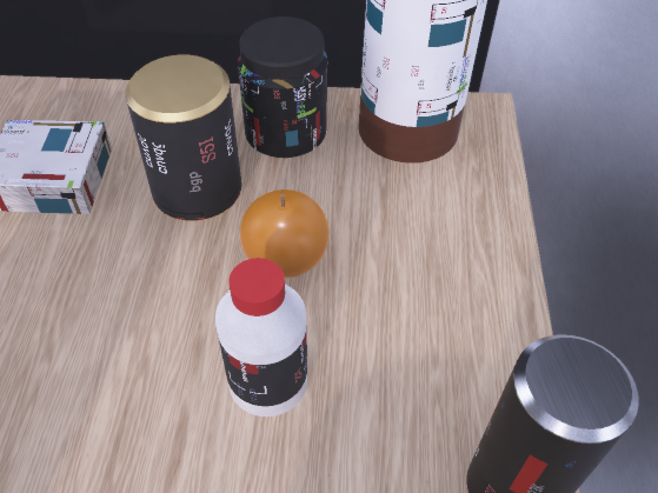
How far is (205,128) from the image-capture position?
0.47 meters

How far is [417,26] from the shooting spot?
486 millimetres

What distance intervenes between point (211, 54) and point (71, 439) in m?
0.56

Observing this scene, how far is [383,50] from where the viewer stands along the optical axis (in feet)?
1.69

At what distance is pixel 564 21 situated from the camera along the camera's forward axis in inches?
87.61

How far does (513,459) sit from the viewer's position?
0.34 meters

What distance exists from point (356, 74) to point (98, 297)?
49.6cm

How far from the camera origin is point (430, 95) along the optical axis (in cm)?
53.3

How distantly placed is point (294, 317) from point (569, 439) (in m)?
0.15

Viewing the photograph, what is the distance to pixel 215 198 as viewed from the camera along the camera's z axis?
526mm

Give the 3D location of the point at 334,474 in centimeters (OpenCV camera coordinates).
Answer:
(0.3, 13.8, 41.6)

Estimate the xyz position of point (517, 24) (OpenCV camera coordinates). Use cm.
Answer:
(59.4, -70.5, 221.6)

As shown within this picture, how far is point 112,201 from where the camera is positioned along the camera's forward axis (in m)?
0.56
